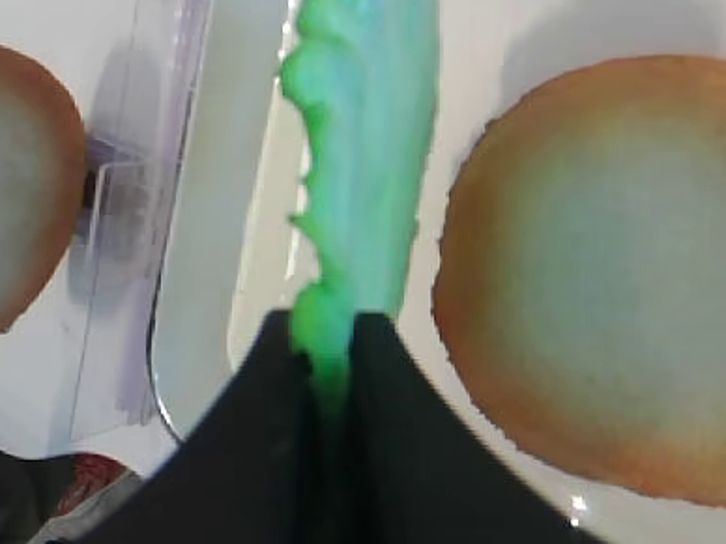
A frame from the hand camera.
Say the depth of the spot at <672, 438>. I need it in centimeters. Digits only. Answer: 19.7
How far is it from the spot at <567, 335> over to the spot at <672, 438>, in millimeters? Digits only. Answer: 29
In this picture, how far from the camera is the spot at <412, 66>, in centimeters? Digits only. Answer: 12.6
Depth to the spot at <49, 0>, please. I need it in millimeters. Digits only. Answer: 301
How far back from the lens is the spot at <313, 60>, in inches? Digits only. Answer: 4.3
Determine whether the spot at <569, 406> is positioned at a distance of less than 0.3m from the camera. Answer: yes
